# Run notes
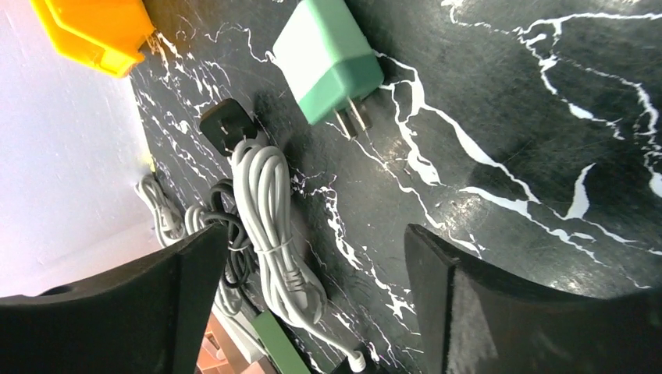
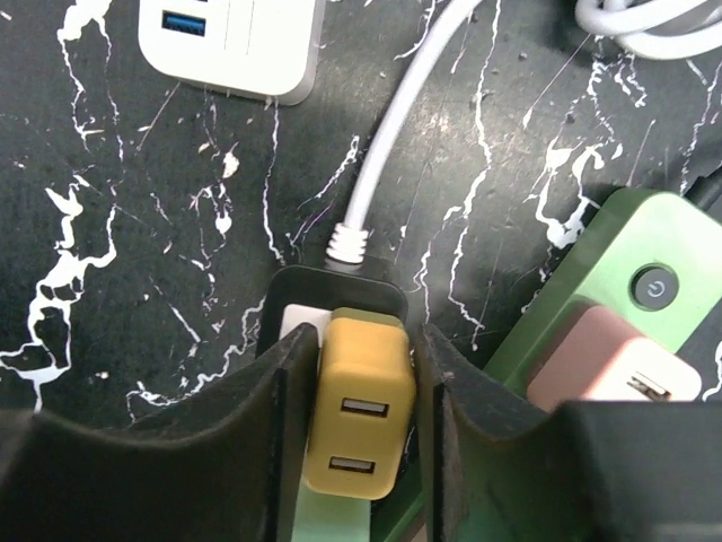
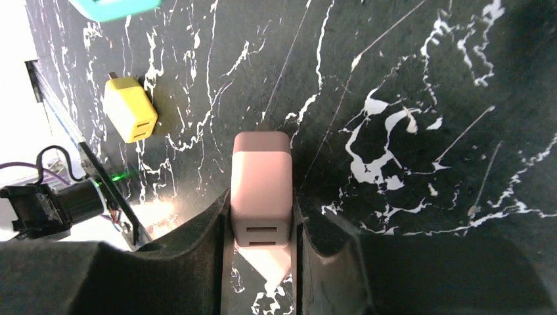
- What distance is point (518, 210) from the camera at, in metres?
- Looks like 0.095 m.
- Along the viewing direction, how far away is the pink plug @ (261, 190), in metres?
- It's about 0.119 m away.
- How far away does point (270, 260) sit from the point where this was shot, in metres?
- Somewhere near 0.159 m.
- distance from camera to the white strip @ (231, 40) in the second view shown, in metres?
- The camera is 0.169 m from the white strip @ (231, 40) in the second view shown.
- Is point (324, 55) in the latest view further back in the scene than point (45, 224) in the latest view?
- No.
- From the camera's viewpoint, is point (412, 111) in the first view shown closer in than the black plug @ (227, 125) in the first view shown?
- Yes.
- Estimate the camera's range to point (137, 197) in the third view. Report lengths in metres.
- 0.377 m from the camera.
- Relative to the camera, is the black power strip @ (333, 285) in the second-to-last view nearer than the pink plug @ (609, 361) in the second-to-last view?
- No.
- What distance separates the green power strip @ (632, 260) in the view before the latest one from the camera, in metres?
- Maybe 0.167 m.
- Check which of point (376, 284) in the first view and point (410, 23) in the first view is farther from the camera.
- Point (376, 284) in the first view is further.
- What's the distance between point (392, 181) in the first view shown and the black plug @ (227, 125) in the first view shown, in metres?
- Around 0.133 m, point to point.
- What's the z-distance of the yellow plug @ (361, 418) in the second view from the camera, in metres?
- Roughly 0.125 m from the viewpoint.
